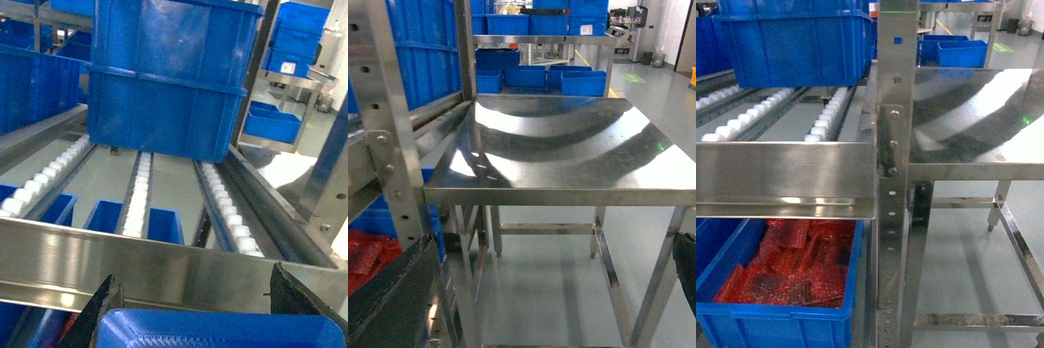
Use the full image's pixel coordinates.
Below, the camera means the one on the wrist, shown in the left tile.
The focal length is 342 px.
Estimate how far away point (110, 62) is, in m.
0.701
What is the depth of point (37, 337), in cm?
67.6
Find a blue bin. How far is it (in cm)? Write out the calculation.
Pixel: (170, 84)
Edge pixels: (91, 62), (241, 84)
Apparent size = √((241 - 91)² + (84 - 62)²) = 152 px
Real size ≈ 31.5 cm
Distance = focal length · real size / apparent size = 342 · 31.5 / 152 = 70.9 cm
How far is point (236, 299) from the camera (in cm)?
35.5
